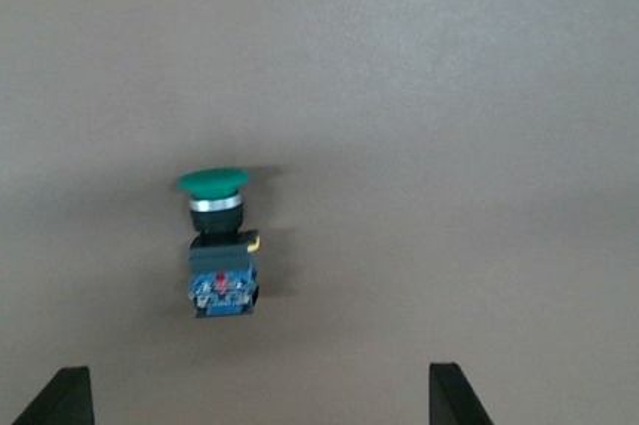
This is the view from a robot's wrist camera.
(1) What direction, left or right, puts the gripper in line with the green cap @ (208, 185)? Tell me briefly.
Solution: Pretty sure it's left.
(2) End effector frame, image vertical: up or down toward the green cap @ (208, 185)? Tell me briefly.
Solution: It has to go up to point at the green cap @ (208, 185).
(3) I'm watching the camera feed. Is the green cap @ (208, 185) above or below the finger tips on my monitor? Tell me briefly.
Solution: In the camera image, the green cap @ (208, 185) is above the finger tips.
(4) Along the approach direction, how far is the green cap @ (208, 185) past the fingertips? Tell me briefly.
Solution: The green cap @ (208, 185): 15.2 cm.
